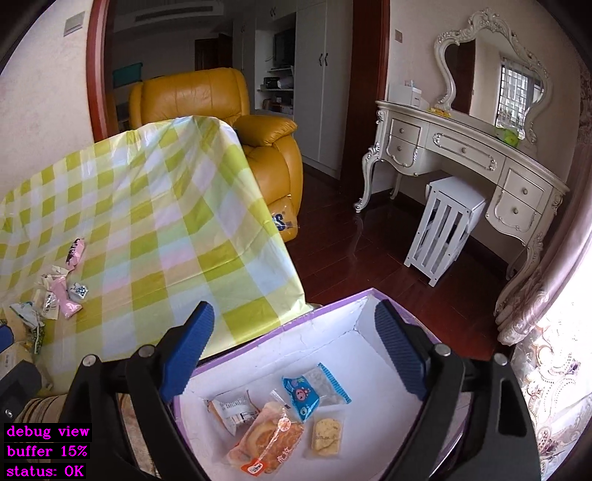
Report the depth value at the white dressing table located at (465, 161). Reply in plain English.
Depth: 83.5 centimetres.
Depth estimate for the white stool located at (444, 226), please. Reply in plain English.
It's 88.8 centimetres away.
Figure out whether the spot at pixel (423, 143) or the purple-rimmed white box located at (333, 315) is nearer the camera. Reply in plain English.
Pretty sure it's the purple-rimmed white box located at (333, 315).
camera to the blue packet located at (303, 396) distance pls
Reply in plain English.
The blue packet located at (303, 396) sits about 25.3 centimetres away.
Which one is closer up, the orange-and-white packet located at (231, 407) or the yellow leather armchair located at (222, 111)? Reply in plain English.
Pretty sure it's the orange-and-white packet.
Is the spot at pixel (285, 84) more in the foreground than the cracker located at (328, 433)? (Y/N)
N
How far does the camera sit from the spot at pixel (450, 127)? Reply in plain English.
It's roughly 82.3 centimetres from the lens.
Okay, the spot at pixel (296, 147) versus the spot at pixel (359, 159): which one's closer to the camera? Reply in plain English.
The spot at pixel (296, 147), it seems.
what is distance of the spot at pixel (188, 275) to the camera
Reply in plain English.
Close to 29.0 centimetres.
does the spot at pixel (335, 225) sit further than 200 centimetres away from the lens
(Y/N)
N
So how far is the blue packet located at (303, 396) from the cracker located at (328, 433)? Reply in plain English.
Roughly 7.1 centimetres in a straight line.
